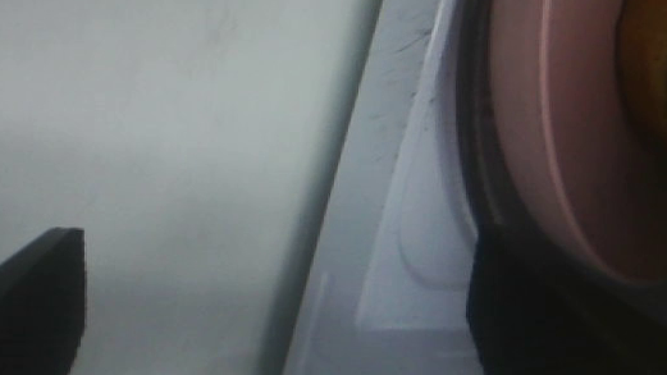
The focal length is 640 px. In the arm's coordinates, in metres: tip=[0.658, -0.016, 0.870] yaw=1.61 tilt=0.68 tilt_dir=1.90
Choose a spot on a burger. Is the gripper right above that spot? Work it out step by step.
Burger: at (666, 42)
Going straight down, the gripper lands at: (95, 171)
Error right in the picture ≈ 0.204 m
Error up in the picture ≈ 0.032 m
Picture right, in the arm's axes = (cos(yaw), sin(yaw)) = (cos(1.61), sin(1.61)) = (-0.039, 0.999)
Picture up, in the arm's axes = (-sin(yaw), cos(yaw)) = (-0.999, -0.039)
Move = error right × picture right + error up × picture up = 0.204 × (-0.039, 0.999) + 0.032 × (-0.999, -0.039) = (-0.040, 0.203) m
Target = tip + move = (0.658, -0.016) + (-0.040, 0.203) = (0.618, 0.187) m
Length of the move = √((-0.040)² + 0.203²) = 0.207 m
Lined up (within 0.02 m)? 0.207 ≥ 0.02, so no
